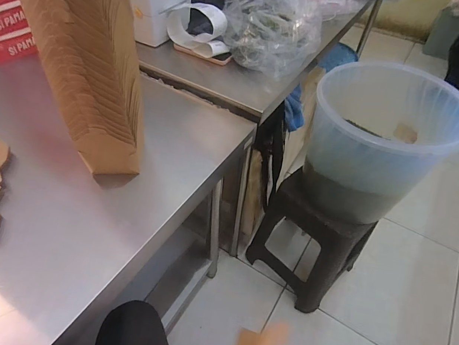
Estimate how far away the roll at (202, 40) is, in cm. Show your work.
Opposite edges: (166, 28), (226, 28)
Real span ≈ 16.0 cm
Span in the image = 226 - 166 = 60 px
Focal length ≈ 290 px
Distance = focal length × real span / span in the image = 290 × 16.0 / 60 = 77.3 cm
